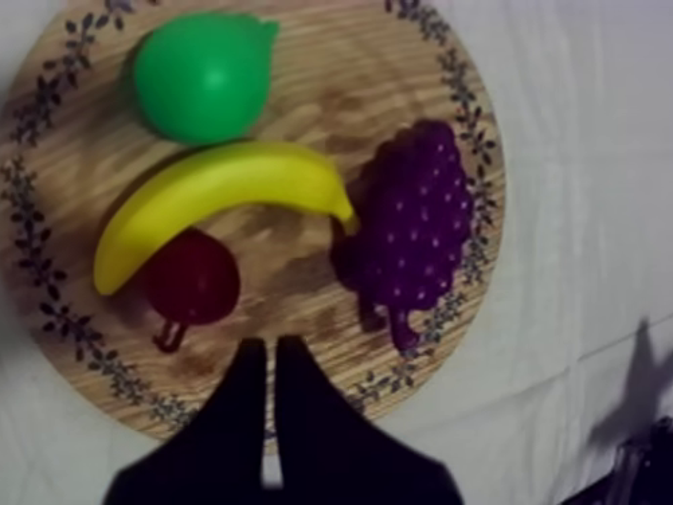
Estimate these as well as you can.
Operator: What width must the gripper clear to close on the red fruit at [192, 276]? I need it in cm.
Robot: Just about 5.0 centimeters.
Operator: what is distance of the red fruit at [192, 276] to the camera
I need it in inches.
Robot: 10.4 inches from the camera.
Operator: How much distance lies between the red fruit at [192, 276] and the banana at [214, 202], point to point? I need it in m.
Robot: 0.039 meters
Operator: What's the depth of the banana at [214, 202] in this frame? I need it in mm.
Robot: Close to 263 millimeters.
